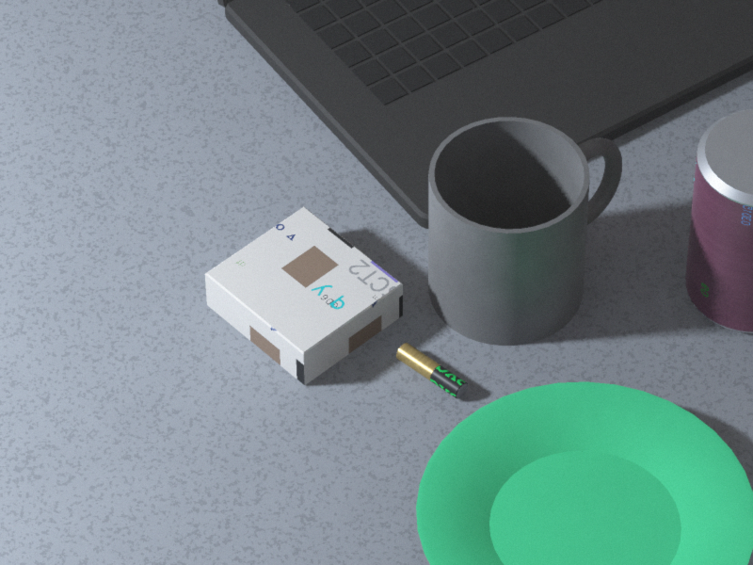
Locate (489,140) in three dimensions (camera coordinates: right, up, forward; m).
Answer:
(0.063, 0.078, 1.846)

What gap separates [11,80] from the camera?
199.2cm

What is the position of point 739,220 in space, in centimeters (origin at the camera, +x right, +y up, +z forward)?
(19.4, 3.3, 178.5)

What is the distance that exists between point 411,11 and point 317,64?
0.07 meters

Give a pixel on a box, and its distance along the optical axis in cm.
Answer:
(304, 295), 183.8 cm

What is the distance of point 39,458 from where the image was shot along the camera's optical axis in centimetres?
179.8

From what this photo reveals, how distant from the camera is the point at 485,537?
69.01 inches

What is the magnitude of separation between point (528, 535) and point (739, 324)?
0.610 ft

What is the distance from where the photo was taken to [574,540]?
1753 mm

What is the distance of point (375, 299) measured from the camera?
183.5 centimetres

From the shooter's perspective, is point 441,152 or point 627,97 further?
point 627,97

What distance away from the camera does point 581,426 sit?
1.80 m

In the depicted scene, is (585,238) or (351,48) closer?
(585,238)

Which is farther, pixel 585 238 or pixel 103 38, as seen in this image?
pixel 103 38

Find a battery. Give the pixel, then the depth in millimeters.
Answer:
(432, 370), 1824 millimeters

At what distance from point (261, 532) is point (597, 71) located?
38.5cm

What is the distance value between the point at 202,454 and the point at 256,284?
0.345ft

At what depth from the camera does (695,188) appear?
5.938 feet

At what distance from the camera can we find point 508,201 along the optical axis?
188.4cm
